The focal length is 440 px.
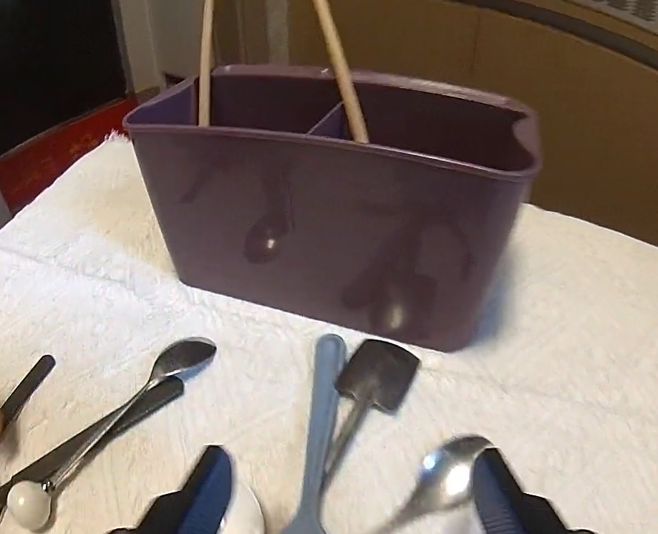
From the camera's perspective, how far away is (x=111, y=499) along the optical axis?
15.7cm

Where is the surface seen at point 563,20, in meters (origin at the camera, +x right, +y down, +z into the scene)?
(0.326, -0.375, 0.504)

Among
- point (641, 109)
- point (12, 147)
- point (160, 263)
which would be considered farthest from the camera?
point (12, 147)

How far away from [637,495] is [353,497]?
135mm

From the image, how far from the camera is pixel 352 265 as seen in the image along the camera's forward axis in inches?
7.78

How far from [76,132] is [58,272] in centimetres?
200.7

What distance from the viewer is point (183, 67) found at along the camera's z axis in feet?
5.986

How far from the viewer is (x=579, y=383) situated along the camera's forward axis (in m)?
0.196

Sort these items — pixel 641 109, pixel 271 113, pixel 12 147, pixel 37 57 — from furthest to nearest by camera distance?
pixel 12 147 > pixel 37 57 > pixel 641 109 > pixel 271 113

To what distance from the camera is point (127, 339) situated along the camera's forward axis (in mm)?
225

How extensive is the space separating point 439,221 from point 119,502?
17.9cm

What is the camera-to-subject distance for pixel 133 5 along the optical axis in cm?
175.6

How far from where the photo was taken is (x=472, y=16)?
0.615 metres

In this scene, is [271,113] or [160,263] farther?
[160,263]

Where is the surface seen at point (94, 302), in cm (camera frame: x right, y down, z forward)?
(-14.6, 1.7, 24.8)

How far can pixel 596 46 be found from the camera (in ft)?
1.583

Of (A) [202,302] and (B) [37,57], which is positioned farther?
(B) [37,57]

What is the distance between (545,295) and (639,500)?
0.436 feet

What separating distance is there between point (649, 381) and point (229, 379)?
0.749ft

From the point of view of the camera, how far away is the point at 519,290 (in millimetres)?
246

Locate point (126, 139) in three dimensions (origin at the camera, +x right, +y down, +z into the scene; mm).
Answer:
(-216, -143, 426)

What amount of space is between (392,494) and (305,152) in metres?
0.140

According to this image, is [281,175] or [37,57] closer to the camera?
[281,175]
